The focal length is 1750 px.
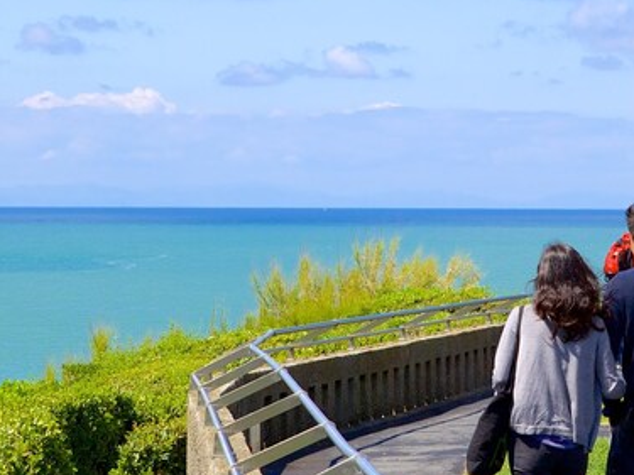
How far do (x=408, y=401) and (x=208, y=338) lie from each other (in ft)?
21.3

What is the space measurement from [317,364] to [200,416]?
5.25 metres

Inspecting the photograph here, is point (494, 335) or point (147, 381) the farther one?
point (494, 335)

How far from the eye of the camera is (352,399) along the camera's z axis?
1824 centimetres

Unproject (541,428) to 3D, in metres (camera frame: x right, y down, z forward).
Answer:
(1.05, 0.90, 8.17)

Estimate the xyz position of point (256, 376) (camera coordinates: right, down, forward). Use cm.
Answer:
(-53, 122, 1562)

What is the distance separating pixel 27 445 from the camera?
13.1 meters

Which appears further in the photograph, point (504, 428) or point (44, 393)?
point (44, 393)

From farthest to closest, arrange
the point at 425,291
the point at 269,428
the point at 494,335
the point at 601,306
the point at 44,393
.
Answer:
the point at 425,291 → the point at 494,335 → the point at 44,393 → the point at 269,428 → the point at 601,306

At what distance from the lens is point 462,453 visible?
1577cm

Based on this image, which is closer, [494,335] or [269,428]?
[269,428]

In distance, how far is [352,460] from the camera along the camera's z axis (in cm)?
676

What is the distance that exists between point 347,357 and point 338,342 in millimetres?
1266

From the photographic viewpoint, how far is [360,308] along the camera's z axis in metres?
28.5

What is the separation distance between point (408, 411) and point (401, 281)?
518 inches

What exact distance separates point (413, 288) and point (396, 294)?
1.27m

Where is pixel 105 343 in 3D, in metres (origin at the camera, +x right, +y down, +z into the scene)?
(-3.55, 1.80, 30.24)

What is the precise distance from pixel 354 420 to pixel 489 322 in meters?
5.86

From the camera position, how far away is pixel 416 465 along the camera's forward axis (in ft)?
49.2

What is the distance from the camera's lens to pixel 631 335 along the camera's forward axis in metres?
8.29

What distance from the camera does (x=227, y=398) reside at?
11.8 meters

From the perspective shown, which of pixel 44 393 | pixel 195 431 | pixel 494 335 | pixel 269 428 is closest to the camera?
pixel 195 431

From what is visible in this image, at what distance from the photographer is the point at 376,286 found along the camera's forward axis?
1274 inches
